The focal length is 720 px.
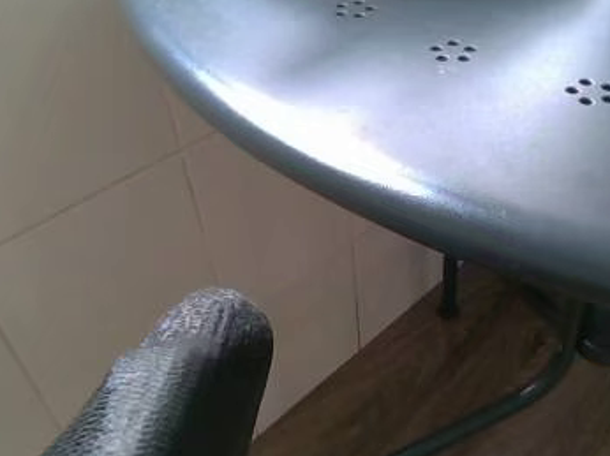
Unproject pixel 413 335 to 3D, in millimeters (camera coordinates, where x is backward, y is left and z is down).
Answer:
(-993, -153, 151)

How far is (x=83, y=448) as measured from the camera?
0.068m

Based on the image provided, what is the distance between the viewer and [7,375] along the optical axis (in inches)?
25.12

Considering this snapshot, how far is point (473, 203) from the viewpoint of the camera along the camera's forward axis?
19.1 cm

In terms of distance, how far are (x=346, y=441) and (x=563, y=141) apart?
2.430 ft

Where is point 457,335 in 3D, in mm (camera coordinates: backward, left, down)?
(-984, -214, 151)

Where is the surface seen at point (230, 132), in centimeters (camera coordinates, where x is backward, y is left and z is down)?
(-25.4, 2.5, -3.2)

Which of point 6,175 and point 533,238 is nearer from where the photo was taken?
point 533,238

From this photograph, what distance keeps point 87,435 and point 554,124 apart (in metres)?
0.181

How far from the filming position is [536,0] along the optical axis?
27.5 centimetres

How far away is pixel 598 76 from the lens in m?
0.230

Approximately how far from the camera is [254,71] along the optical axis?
0.850 ft

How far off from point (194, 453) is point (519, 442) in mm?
841

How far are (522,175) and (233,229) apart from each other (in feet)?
1.843

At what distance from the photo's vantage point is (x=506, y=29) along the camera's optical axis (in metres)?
0.261

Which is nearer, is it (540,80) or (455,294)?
(540,80)

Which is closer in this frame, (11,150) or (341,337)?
(11,150)

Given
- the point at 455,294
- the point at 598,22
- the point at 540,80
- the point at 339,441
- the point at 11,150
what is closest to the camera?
the point at 540,80

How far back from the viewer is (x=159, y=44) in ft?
0.954

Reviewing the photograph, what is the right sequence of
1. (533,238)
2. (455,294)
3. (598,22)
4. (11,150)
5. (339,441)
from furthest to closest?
(455,294) > (339,441) > (11,150) > (598,22) > (533,238)

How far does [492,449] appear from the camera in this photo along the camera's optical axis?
0.833 m

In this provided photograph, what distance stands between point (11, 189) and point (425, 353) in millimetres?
587

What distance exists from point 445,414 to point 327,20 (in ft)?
2.317
